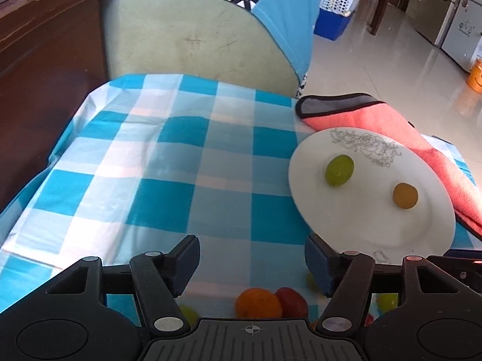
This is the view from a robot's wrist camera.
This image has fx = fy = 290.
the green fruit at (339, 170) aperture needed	2.7 cm.
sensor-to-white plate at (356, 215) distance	27.5 cm.
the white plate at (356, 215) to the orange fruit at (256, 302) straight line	14.6 cm.
